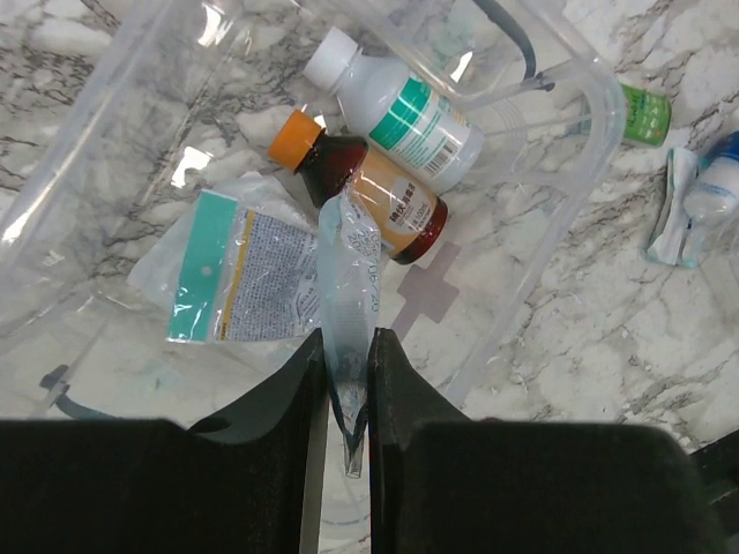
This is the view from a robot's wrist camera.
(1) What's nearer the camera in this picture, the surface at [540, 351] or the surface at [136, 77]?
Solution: The surface at [136, 77].
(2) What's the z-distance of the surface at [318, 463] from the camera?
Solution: 9.5 cm.
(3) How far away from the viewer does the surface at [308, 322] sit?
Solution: 23.8 cm.
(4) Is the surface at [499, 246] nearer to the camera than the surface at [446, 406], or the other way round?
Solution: The surface at [446, 406].
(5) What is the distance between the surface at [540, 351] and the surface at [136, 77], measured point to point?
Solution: 31.7 cm.
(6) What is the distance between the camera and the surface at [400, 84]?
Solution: 22.6 cm.
